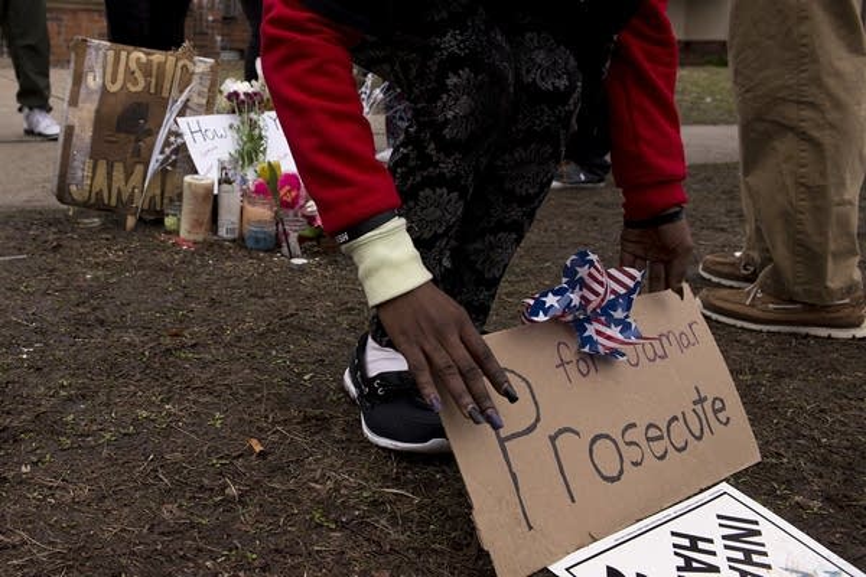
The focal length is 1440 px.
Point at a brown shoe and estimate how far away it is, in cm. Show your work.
Location: (784, 313)
Opposite edges: (700, 303), (865, 323)
Apparent span = √((865 − 700)² + (323 − 303)²) = 166 px
Real span ≈ 28.5 cm
Distance = focal length × real span ÷ apparent span = 1440 × 28.5 ÷ 166 = 247.2 cm
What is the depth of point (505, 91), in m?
1.837
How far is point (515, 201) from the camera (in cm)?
198.3
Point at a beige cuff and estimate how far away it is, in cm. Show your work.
Location: (387, 261)
Opposite edges: (374, 228), (399, 294)
Apparent span = √((399 − 374)² + (294 − 228)²) = 71 px
Real span ≈ 8.0 cm
Distance = focal length × real span ÷ apparent span = 1440 × 8.0 ÷ 71 = 162.3 cm
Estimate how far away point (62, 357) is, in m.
2.168
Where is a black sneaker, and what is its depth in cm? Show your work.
Location: (393, 408)
Opposite edges: (350, 361), (435, 452)
Apparent span = √((435 − 350)² + (452 − 361)²) = 125 px
Real span ≈ 16.7 cm
Distance = focal length × real span ÷ apparent span = 1440 × 16.7 ÷ 125 = 192.4 cm
